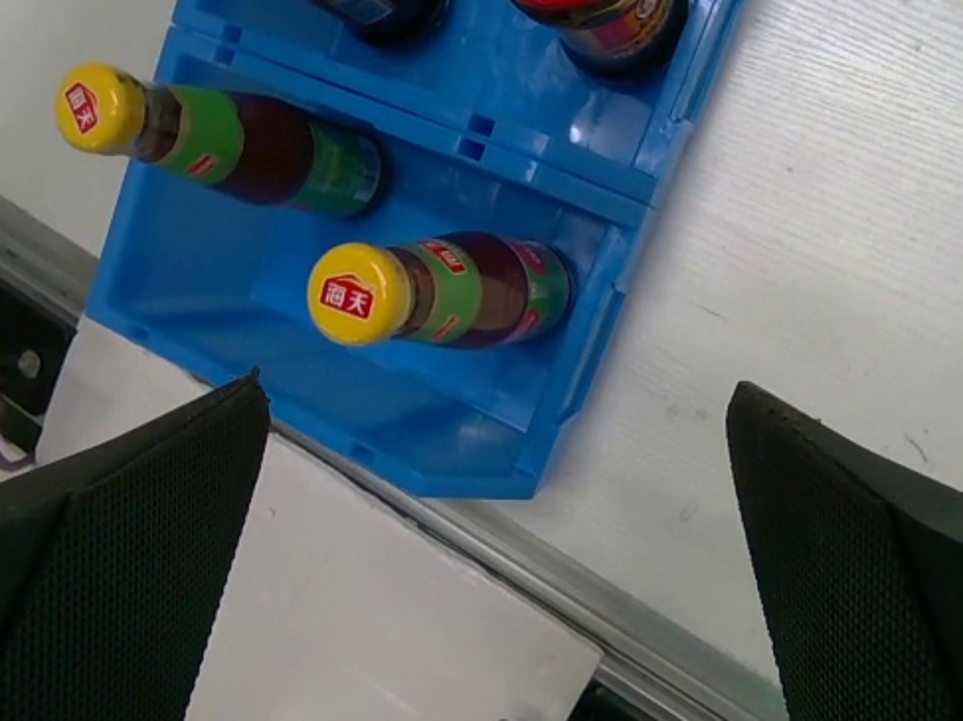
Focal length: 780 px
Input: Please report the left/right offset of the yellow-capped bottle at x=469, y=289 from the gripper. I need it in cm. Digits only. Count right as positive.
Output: -1.7
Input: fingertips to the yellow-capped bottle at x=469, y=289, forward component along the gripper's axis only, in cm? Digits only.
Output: 11.0
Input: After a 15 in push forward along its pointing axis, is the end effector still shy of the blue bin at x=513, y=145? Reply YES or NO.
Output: NO
